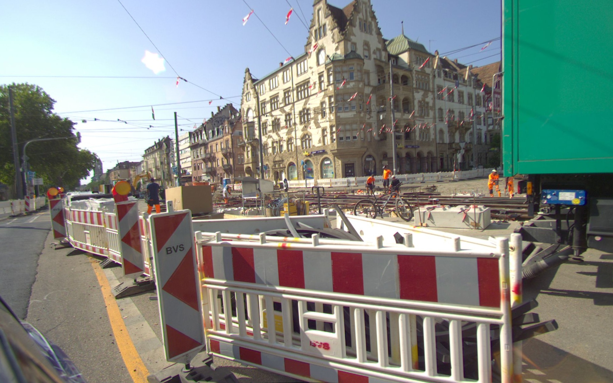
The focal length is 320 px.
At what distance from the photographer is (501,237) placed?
467 centimetres

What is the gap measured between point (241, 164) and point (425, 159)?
126ft

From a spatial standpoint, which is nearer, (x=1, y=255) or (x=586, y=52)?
(x=586, y=52)

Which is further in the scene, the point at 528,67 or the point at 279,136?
the point at 279,136

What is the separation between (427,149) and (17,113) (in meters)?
57.4

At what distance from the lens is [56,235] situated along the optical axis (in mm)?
10168

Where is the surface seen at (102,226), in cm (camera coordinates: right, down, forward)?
(-394, 70, 631)

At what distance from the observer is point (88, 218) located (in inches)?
262

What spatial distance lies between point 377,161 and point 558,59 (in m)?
40.9

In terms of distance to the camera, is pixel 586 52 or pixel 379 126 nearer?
pixel 586 52

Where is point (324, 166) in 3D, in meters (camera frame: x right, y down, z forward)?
(3.14, -3.21, 44.29)

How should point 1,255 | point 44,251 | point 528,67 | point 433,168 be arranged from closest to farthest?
1. point 528,67
2. point 1,255
3. point 44,251
4. point 433,168

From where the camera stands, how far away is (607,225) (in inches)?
110

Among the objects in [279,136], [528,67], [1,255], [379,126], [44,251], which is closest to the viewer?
[528,67]

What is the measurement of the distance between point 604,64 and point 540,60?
46cm

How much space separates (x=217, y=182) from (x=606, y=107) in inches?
3022

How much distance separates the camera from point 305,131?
46.5 meters

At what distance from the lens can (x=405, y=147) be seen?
4329 centimetres

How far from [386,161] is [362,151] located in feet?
21.9

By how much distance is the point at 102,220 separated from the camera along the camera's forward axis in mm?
6279

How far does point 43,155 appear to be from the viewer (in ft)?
152

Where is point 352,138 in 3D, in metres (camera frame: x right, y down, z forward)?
(6.38, -6.34, 39.80)

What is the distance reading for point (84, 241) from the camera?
281 inches
